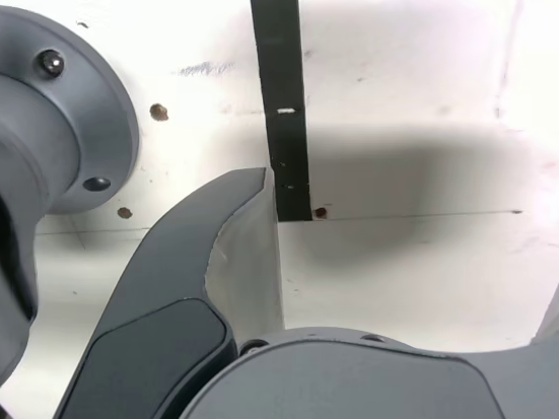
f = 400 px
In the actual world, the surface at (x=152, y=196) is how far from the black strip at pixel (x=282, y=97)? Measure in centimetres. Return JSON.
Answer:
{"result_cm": 9.3}
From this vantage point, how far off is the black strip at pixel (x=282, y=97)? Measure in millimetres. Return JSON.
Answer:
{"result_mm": 190}
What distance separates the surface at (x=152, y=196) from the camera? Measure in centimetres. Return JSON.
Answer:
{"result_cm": 22.4}
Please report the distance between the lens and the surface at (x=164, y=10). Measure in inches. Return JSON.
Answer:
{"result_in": 6.6}
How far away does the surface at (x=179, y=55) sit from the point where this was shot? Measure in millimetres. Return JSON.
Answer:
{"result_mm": 178}
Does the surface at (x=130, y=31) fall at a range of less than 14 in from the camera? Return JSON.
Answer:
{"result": true}
